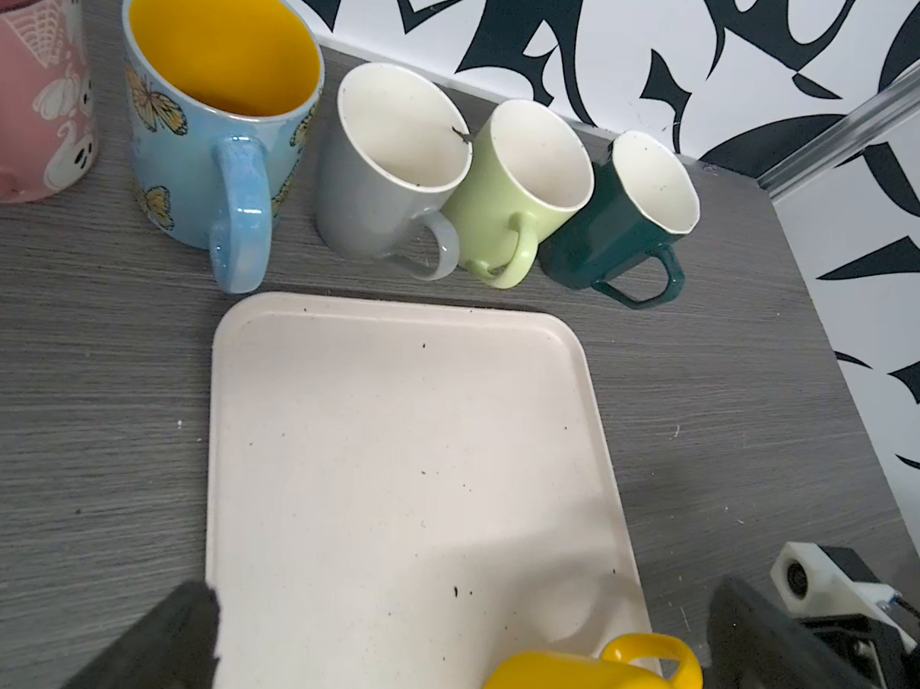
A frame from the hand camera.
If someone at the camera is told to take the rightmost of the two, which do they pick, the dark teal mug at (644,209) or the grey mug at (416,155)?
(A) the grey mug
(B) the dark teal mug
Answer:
(B)
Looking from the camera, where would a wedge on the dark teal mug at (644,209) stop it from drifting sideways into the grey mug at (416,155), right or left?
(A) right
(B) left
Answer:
(B)
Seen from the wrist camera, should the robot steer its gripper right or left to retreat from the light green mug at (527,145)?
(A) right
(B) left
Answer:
(B)
